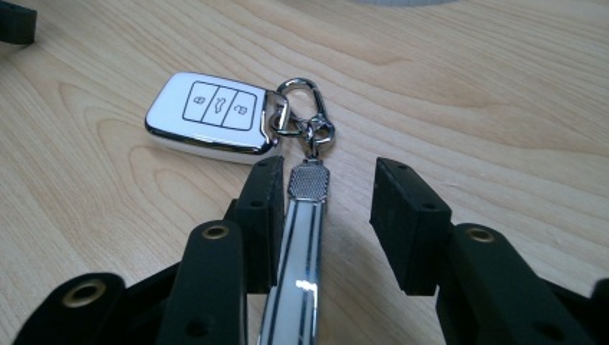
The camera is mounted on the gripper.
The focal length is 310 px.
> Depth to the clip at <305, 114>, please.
About 0.156m
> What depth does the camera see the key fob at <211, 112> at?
About 0.137m
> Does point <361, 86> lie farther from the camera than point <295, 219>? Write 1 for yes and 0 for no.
1
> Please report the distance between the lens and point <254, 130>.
About 0.131m
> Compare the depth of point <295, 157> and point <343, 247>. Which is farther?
Point <295, 157>
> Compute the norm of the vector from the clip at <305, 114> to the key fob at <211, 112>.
About 0.045m
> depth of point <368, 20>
About 0.185m
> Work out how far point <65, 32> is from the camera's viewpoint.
About 0.207m
